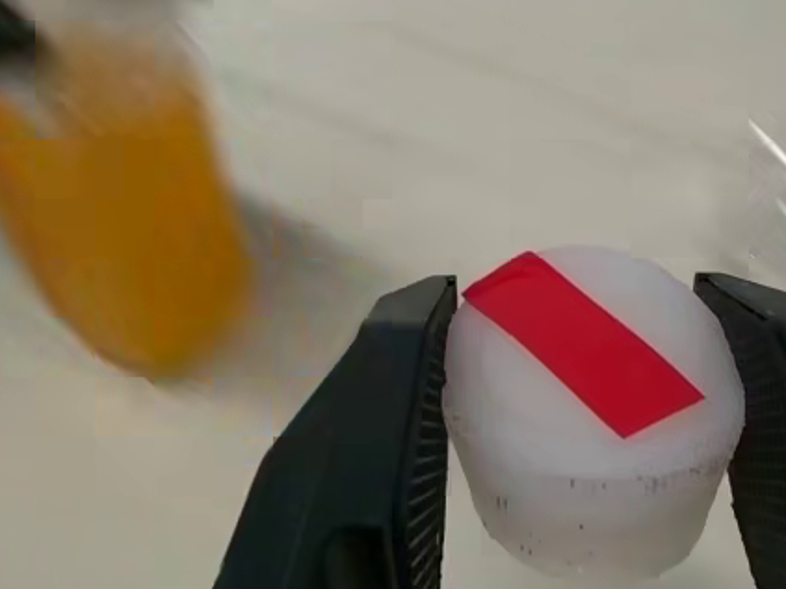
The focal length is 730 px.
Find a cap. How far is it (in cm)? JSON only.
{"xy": [593, 407], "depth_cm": 7.6}
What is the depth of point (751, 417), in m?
0.08
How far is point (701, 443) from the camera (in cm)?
7.4
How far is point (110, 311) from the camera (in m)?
0.20
